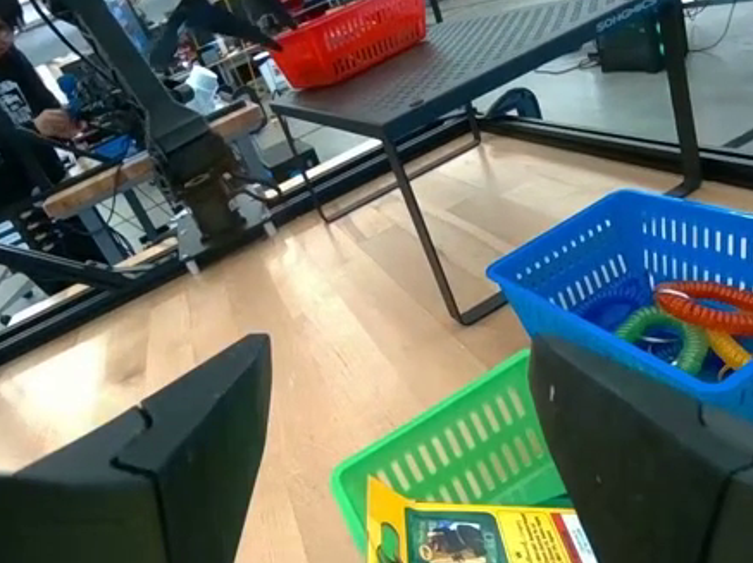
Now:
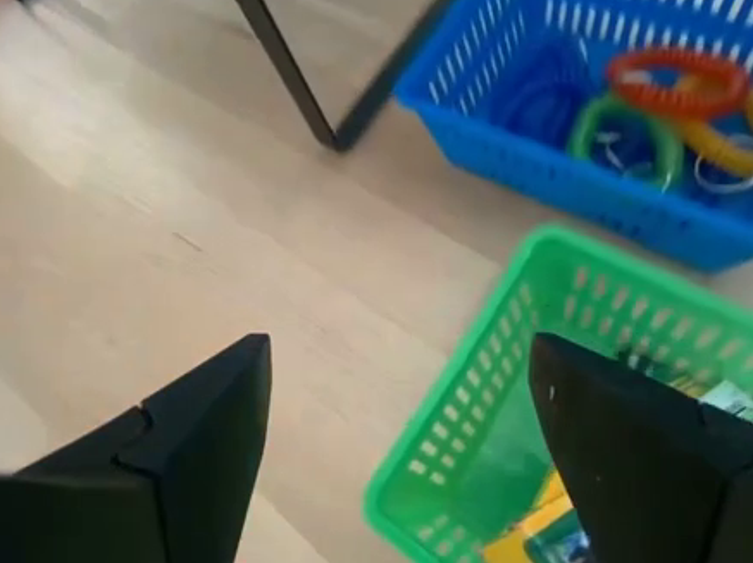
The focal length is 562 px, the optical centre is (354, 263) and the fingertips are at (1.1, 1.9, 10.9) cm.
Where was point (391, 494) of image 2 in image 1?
[352, 476]
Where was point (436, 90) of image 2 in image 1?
[522, 279]
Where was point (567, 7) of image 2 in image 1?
[657, 257]
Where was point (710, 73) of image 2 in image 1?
[750, 305]
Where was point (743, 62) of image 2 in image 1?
out of view
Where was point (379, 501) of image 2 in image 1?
[341, 474]
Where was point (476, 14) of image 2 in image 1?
[569, 242]
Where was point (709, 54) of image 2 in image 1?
out of view
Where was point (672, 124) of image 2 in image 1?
[702, 332]
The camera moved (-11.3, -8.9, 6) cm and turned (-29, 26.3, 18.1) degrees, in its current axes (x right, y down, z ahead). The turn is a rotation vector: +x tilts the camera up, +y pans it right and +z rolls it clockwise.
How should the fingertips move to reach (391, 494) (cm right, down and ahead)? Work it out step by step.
Match in image 1: (352, 476)
Lens distortion: small
Corrected for the turn = (352, 476) rotated by (29, -26.3, -18.1) degrees = (107, 220)
Parallax in x = 107 - 391 = -284 px
Pixels from centre = 107 - 354 = -247 px
Depth = (focal length * move right - pixels from centre * move ahead) / parallax = (562 * (-11.3) - (-247) * 6) / (-284) = (-6350.6 - (-1482)) / (-284) = -4868.6 / (-284) = 17.1 cm
Right of the camera = (x - centre x) * depth / focal length = (391 - 354) * 17.1 / 562 = 1.1 cm
Down from the camera = (y - centre y) * depth / focal length = (494 - 263) * 17.1 / 562 = 7.0 cm
From the fingertips = (right, down, depth) - fingertips = (1.1, 7.0, 17.1) - (1.1, 1.9, 10.9) = (0.0, 5.1, 6.2) cm
Between the fingers? no
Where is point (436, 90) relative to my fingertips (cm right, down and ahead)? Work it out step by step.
Match in image 1: (522, 279)
Lens distortion: small
Corrected for the turn = (522, 279) rotated by (29, -26.3, -18.1) degrees = (207, -42)
Parallax in x = 207 - 436 = -229 px
Pixels from centre = 207 - 354 = -147 px
Depth = (focal length * move right - pixels from centre * move ahead) / parallax = (562 * (-11.3) - (-147) * 6) / (-229) = (-6350.6 - (-882)) / (-229) = -5468.6 / (-229) = 23.9 cm
Right of the camera = (x - centre x) * depth / focal length = (436 - 354) * 23.9 / 562 = 3.5 cm
Down from the camera = (y - centre y) * depth / focal length = (90 - 263) * 23.9 / 562 = -7.4 cm
From the fingertips = (right, down, depth) - fingertips = (3.5, -7.4, 23.9) - (1.1, 1.9, 10.9) = (2.4, -9.3, 13.0) cm
Between the fingers? no
